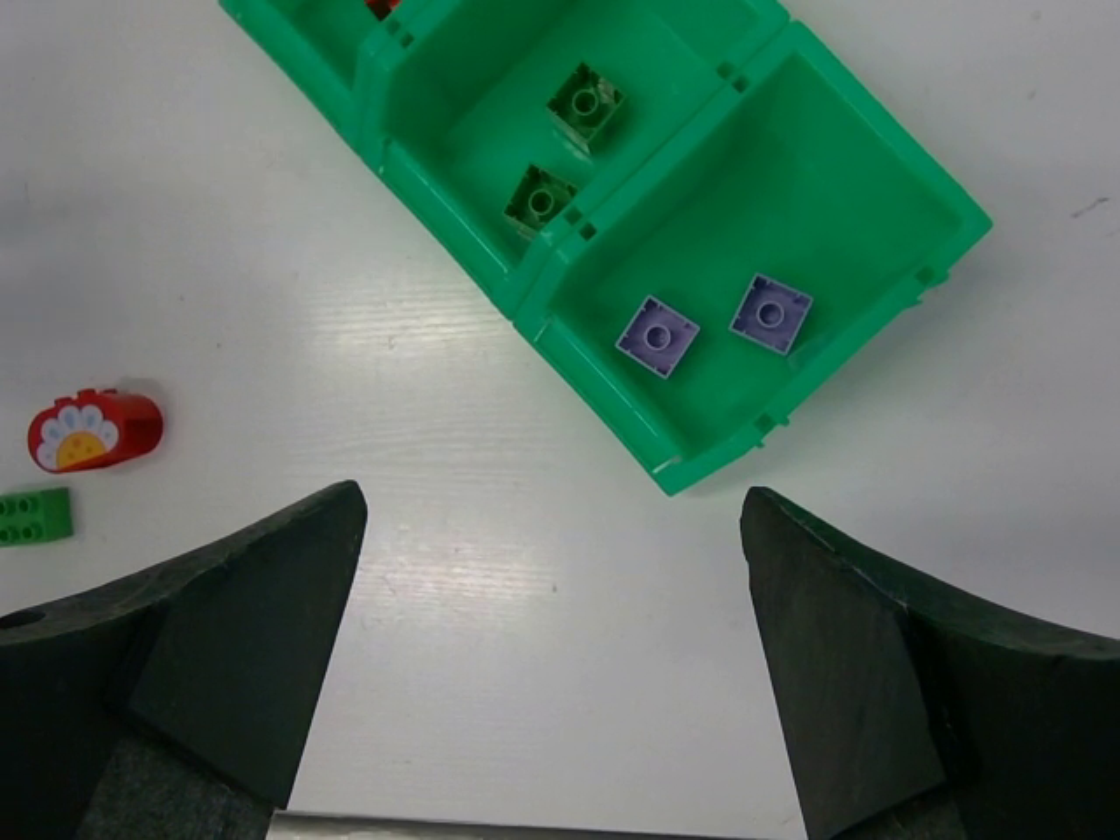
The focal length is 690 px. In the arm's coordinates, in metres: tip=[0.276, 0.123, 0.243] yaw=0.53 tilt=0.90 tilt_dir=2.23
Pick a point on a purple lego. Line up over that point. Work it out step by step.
Purple lego: at (658, 336)
Going straight down, the gripper lands at: (631, 458)
Offset right in the picture ≈ 0.013 m
Offset up in the picture ≈ 0.062 m
Picture right, in the arm's axes = (cos(yaw), sin(yaw)) = (cos(0.53), sin(0.53)) = (0.863, 0.506)
Picture up, in the arm's axes = (-sin(yaw), cos(yaw)) = (-0.506, 0.863)
Move = offset right · picture right + offset up · picture up = 0.013 · (0.863, 0.506) + 0.062 · (-0.506, 0.863) = (-0.020, 0.060) m
Target = tip + move = (0.276, 0.123) + (-0.020, 0.060) = (0.256, 0.183) m
Distance to move = √((-0.020)² + 0.060²) = 0.063 m
Lined up to begin with (within 0.02 m)? 0.063 ≥ 0.02, so no
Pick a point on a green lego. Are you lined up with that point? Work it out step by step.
Green lego: at (32, 517)
Going straight down, the gripper lands at: (631, 458)
Offset right in the picture ≈ -0.360 m
Offset up in the picture ≈ -0.038 m
Picture right, in the arm's axes = (cos(yaw), sin(yaw)) = (cos(0.53), sin(0.53)) = (0.863, 0.506)
Picture up, in the arm's axes = (-sin(yaw), cos(yaw)) = (-0.506, 0.863)
Move = offset right · picture right + offset up · picture up = -0.360 · (0.863, 0.506) + (-0.038) · (-0.506, 0.863) = (-0.291, -0.215) m
Target = tip + move = (0.276, 0.123) + (-0.291, -0.215) = (-0.015, -0.092) m
Distance to move = √((-0.291)² + (-0.215)²) = 0.362 m
Lined up (within 0.02 m)? 0.362 ≥ 0.02, so no
